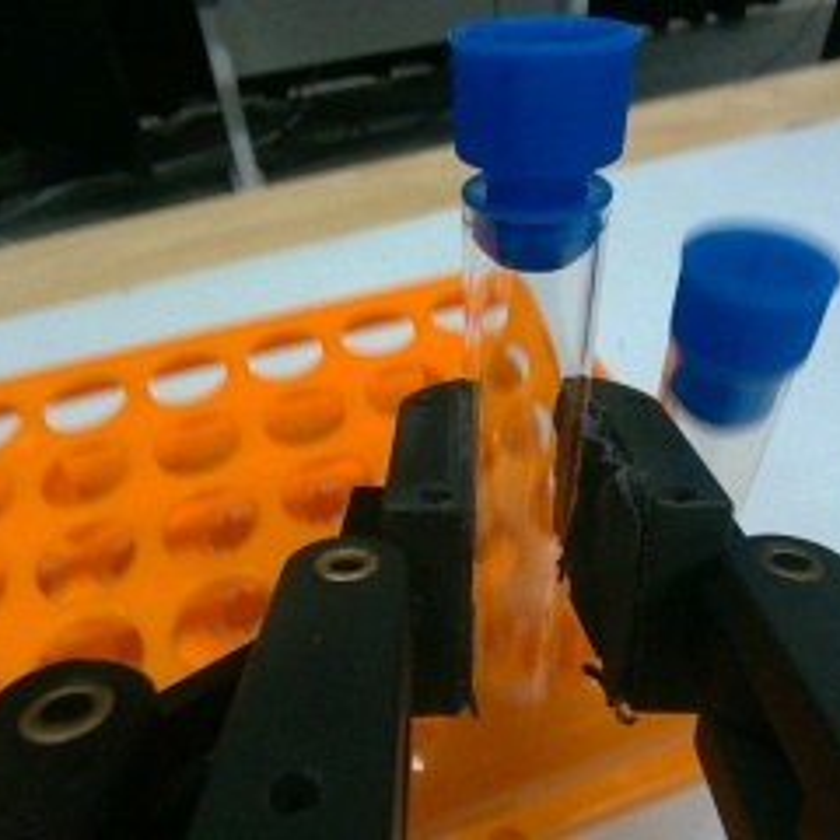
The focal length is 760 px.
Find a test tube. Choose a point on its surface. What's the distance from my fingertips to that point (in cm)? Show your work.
Where the fingertips would meet: pixel (516, 471), depth ≈ 11.4 cm
Test tube: pixel (764, 271), depth ≈ 7.9 cm
Forward = object depth − fingertip depth = 7.9 − 11.4 = -3.5 cm
Right of the fingertips ≈ 2.3 cm
Down from the fingertips ≈ -2.3 cm
Distance = √(forward² + right² + down²) = √((-3.5)² + 2.3² + (-2.3)²) = 4.8 cm
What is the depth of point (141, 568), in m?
0.14
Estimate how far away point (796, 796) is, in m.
0.06
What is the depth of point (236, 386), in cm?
17.1
